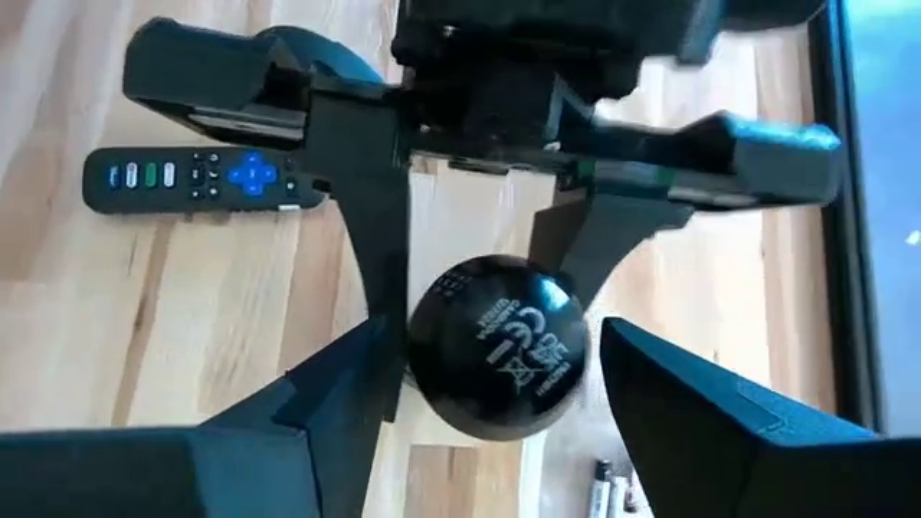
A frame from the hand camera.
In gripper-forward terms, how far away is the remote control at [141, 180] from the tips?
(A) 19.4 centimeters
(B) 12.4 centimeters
(A)
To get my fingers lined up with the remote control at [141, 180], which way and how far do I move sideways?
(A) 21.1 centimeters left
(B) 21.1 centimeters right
(A)
